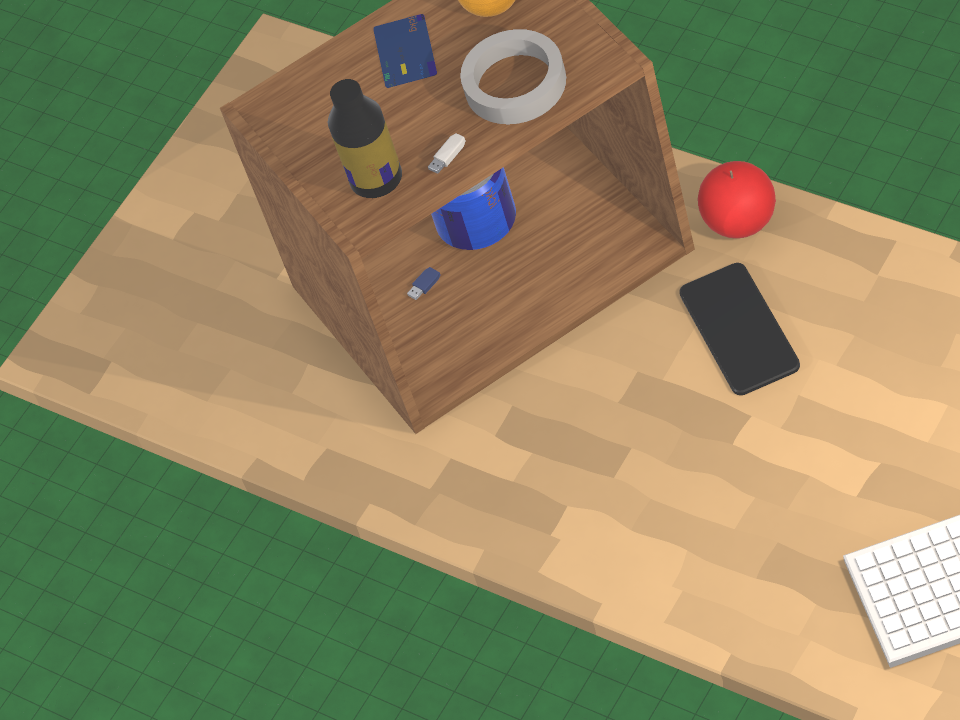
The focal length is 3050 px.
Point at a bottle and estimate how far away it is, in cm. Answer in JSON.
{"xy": [363, 141], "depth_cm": 291.9}
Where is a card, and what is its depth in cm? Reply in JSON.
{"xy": [405, 51], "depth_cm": 309.0}
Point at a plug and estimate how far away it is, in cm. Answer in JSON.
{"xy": [447, 153], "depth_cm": 298.9}
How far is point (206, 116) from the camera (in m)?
3.513
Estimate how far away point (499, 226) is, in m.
3.287
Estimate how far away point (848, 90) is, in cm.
449.7
